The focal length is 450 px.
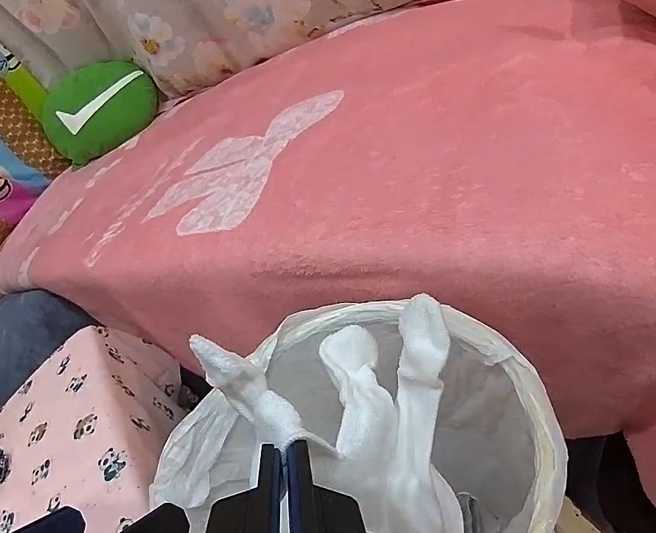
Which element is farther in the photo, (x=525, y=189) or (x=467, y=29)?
(x=467, y=29)

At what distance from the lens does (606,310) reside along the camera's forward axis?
0.230m

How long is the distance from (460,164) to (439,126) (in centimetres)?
7.2

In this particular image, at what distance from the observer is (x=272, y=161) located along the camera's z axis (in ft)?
1.631

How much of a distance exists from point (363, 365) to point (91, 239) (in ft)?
1.997

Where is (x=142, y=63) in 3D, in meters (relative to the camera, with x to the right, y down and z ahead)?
(-0.497, -0.596, 1.131)

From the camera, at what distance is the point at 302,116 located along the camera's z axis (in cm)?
56.3

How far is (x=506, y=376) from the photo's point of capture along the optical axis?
0.225m

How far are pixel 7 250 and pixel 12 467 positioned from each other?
80.1cm

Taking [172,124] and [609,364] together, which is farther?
[172,124]

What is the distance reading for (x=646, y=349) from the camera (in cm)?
22.7

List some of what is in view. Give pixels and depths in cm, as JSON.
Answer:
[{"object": "white twisted tissue", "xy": [382, 416], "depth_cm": 14.8}, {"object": "bin", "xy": [540, 416], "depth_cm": 19.4}]

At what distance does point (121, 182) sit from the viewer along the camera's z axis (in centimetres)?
79.2

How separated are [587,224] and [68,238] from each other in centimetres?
77.3

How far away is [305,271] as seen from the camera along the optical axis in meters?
0.357

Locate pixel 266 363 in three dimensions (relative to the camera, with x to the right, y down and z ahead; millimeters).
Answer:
(-43, 67, 311)

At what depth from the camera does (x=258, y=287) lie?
397 millimetres
